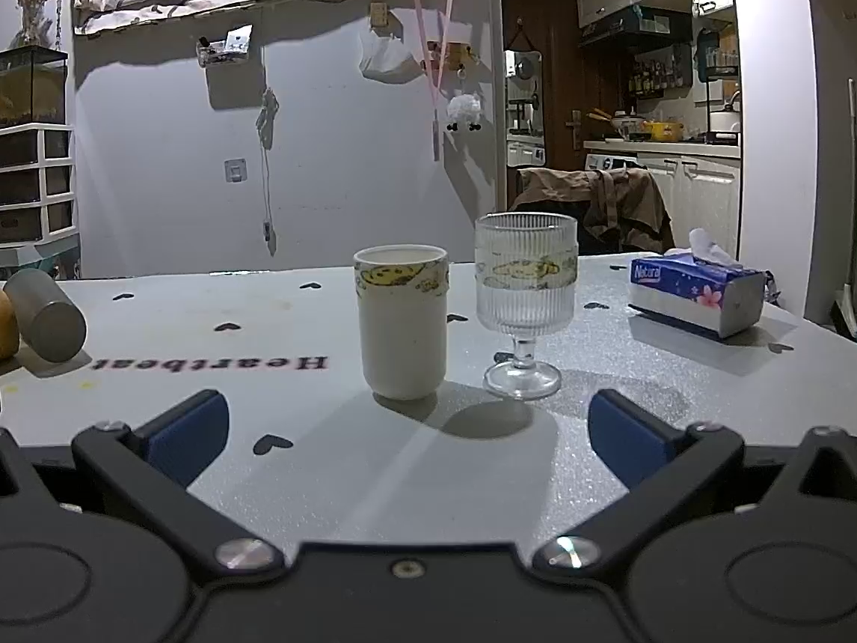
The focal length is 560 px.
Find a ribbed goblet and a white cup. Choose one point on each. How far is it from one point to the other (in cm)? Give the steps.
Ribbed goblet: at (525, 299), depth ≈ 35.6 cm
White cup: at (401, 325), depth ≈ 36.0 cm
Gap across the image ≈ 8.2 cm
Depth gap = 36.0 - 35.6 = 0.4 cm
Straight-line distance = sqrt(gap across the image^2 + depth gap^2) = sqrt(8.2^2 + 0.4^2) = 8.2 cm
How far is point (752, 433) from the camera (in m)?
0.290
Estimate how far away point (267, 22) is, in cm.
125.7
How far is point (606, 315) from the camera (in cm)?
53.7
